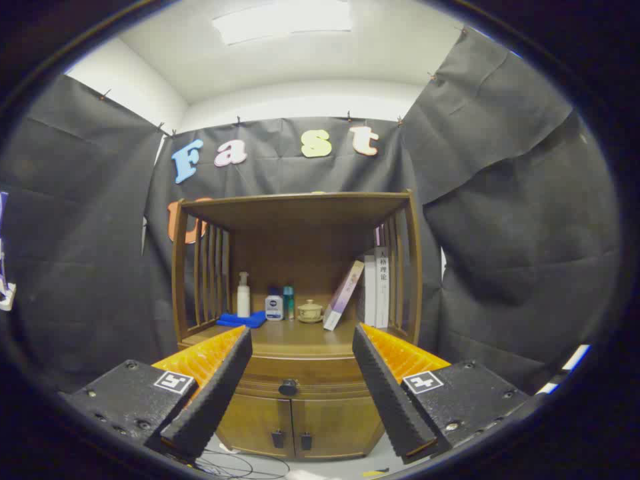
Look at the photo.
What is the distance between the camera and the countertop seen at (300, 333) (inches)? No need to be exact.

approximately 21 in

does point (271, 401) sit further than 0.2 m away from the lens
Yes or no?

yes

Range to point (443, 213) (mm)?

approximately 964 mm

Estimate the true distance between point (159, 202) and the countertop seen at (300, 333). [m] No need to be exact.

approximately 1.18 m

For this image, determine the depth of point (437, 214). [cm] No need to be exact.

approximately 101 cm

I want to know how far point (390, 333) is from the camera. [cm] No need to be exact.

approximately 50 cm

